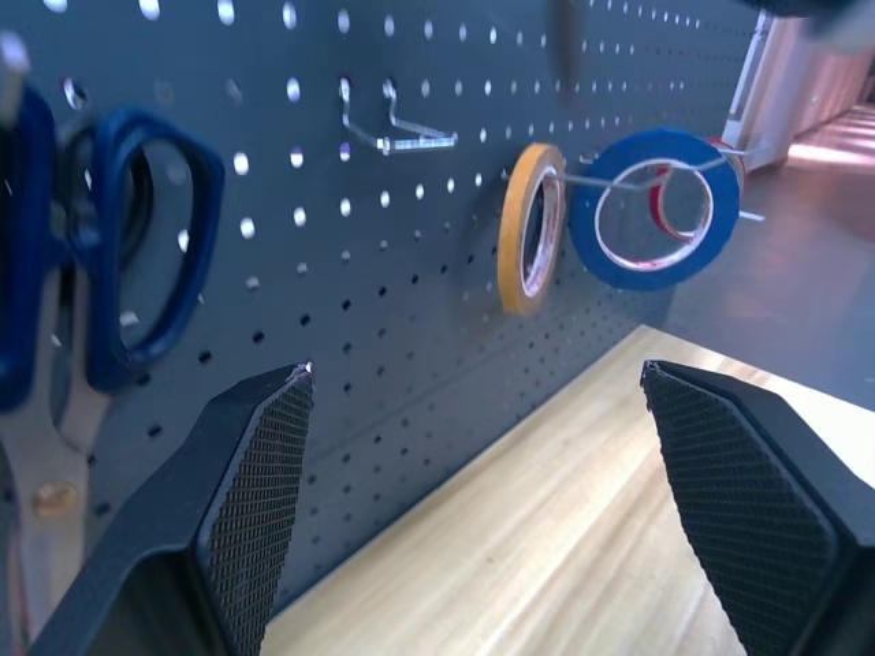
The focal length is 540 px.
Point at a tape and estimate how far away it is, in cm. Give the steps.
Position in the image: (521, 283)
Endpoints: (520, 314), (542, 145)
Size in pixels = sqrt((542 - 520)^2 + (314 - 145)^2) = 170 px
Physical size: about 9.2 cm
Depth = focal length * physical size / size in pixels = 540 * 9.2 / 170 = 29.2 cm
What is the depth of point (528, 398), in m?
0.45
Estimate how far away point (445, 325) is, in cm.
31.6
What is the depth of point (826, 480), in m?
0.06
